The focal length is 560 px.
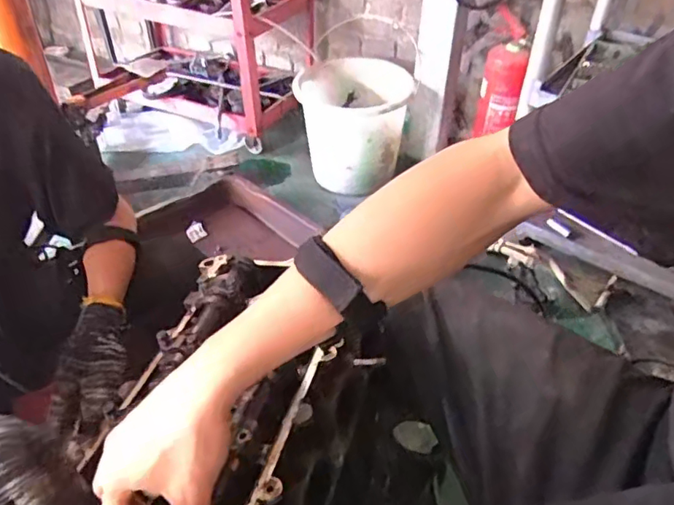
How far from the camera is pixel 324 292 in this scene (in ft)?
1.080

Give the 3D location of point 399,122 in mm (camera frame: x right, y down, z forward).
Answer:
(178, -369, 1596)

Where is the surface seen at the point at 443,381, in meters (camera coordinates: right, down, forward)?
(0.105, 0.127, 0.554)

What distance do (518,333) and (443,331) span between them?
0.247 ft

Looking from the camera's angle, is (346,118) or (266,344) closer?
(266,344)

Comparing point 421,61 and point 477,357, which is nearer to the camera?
point 477,357

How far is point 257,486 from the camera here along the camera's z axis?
16.88 inches

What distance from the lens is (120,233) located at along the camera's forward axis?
768mm

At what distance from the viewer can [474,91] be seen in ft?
5.890

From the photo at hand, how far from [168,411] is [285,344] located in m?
0.082

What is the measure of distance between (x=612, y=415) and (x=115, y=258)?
1.952 feet

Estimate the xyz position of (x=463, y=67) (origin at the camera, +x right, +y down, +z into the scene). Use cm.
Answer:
(39.9, -58.3, 176.5)

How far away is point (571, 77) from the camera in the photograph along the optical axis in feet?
4.006

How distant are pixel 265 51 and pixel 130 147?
630mm

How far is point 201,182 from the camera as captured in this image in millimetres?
1662

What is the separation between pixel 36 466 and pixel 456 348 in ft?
1.246

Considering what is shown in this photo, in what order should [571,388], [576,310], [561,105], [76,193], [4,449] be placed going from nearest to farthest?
[561,105] < [4,449] < [571,388] < [76,193] < [576,310]

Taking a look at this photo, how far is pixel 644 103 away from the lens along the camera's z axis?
28.1 cm

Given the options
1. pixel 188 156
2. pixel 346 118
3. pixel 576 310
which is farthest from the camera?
pixel 188 156

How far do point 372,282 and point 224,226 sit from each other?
1.292m

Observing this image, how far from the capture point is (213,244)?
1.554 metres

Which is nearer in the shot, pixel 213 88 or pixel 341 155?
pixel 341 155

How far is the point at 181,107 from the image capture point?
1.914m
